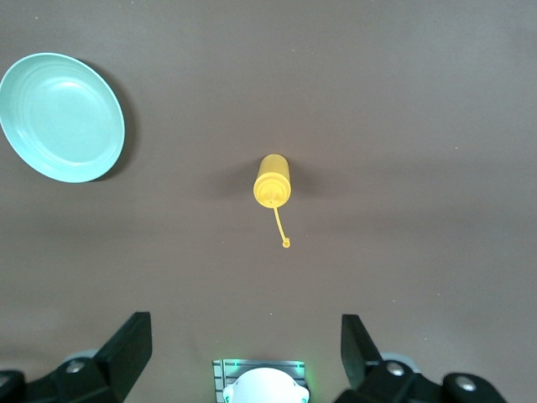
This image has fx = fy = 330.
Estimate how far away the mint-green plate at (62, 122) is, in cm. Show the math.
True span ≈ 19.8 cm
Edges: (62, 54), (62, 180)
Apparent span = 180 - 54 = 126 px
Depth = focal length × true span / apparent span = 330 × 19.8 / 126 = 51.9 cm
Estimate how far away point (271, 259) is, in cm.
60.7
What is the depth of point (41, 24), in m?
0.484
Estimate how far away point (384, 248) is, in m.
0.591
